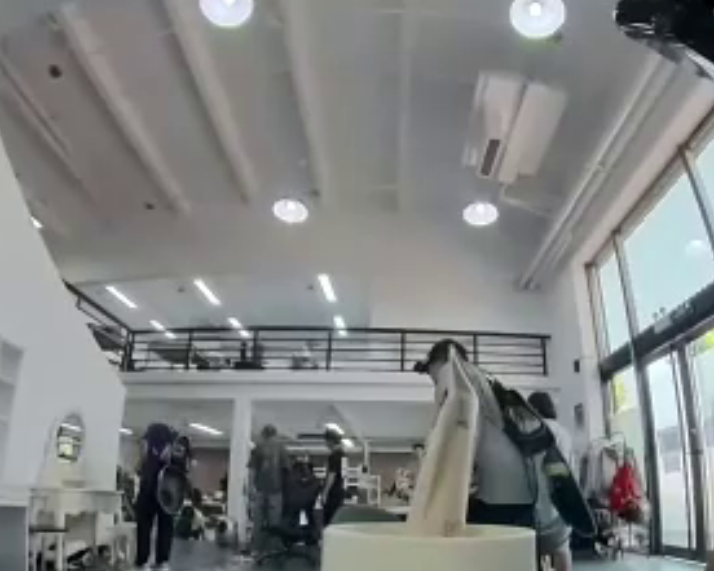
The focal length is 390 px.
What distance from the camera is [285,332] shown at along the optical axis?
7.468m

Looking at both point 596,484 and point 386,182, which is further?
point 386,182

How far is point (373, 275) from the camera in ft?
25.045

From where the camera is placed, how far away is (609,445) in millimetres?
3695

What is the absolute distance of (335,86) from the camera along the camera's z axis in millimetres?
6159

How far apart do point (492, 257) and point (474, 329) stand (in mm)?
1598

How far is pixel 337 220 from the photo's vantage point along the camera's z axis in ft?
26.504

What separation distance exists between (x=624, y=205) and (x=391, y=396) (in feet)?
15.177

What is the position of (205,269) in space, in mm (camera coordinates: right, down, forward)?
(-2916, -379, 7859)

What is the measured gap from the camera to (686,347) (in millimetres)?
3307

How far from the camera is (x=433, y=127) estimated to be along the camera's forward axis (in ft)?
20.761

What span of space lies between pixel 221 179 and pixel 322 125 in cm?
232.6

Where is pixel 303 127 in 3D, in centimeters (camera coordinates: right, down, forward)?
(-92.0, -264.9, 689.2)

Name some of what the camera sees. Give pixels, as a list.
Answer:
- tube (448, 456)
- cup (428, 561)

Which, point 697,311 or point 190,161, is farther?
point 190,161

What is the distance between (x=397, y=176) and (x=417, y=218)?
0.992 m

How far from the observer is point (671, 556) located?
259.1 cm

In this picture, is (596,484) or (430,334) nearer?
(596,484)
